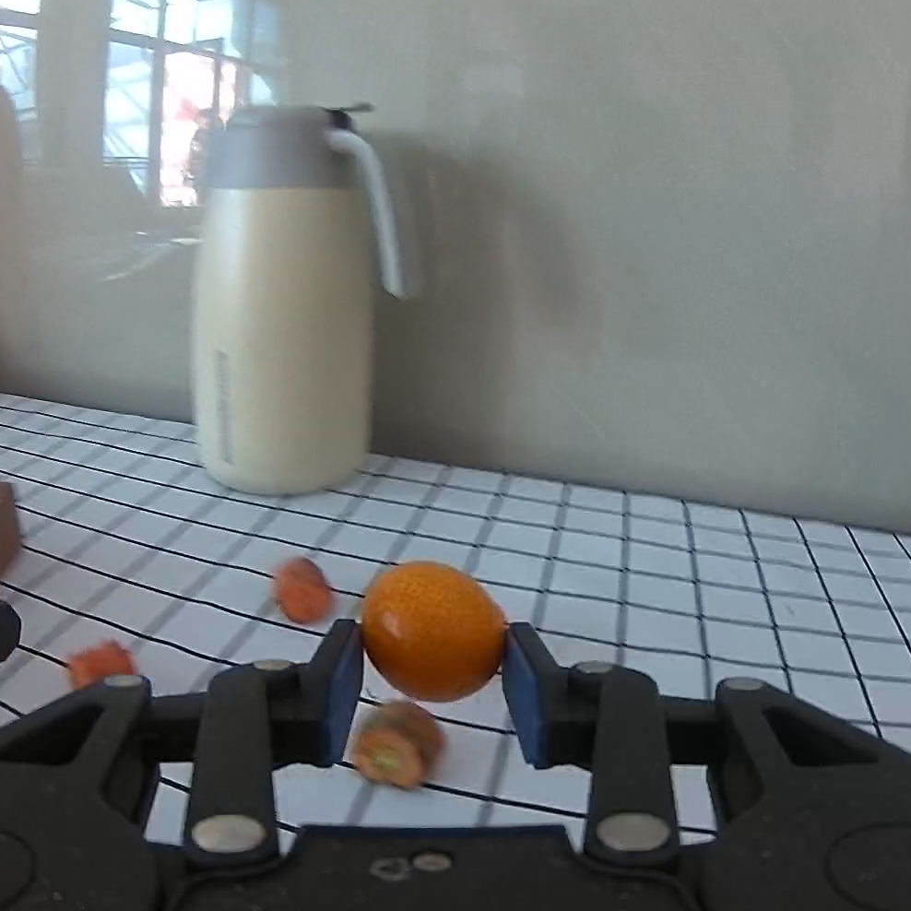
the smooth orange fruit at (431, 629) real width - 3.3cm
measured depth of the smooth orange fruit at (431, 629) - 13.8cm
range the smooth orange fruit at (431, 629) to the grey lid at (267, 146) - 38.3cm
range to the grey lid at (267, 146) - 40.7cm
